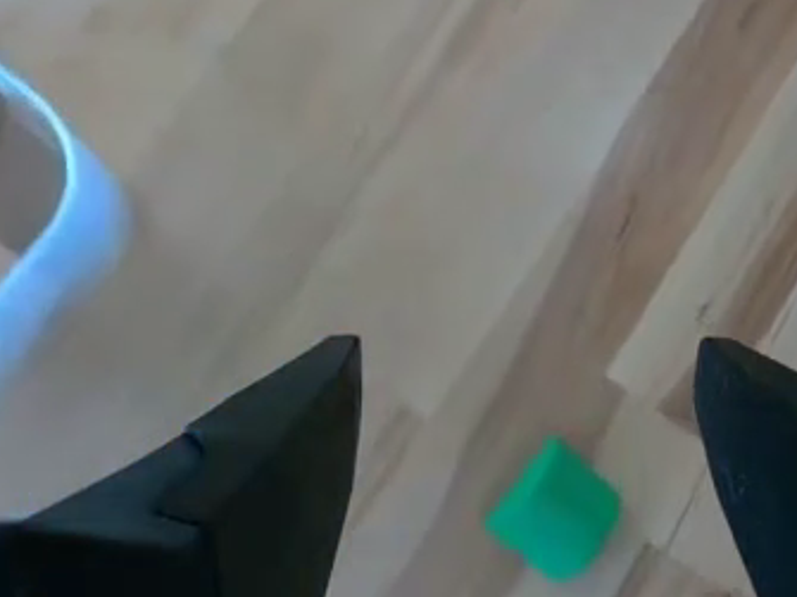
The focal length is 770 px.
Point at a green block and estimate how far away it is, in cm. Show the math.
Location: (555, 507)
Endpoints: (524, 559), (594, 469)
Size in the image = √((594 - 524)² + (559 - 469)²) = 114 px
Real size ≈ 3.8 cm
Depth = focal length × real size / size in the image = 770 × 3.8 / 114 = 25.7 cm
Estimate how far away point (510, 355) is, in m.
0.276
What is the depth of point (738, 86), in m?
0.298
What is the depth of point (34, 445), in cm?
25.4
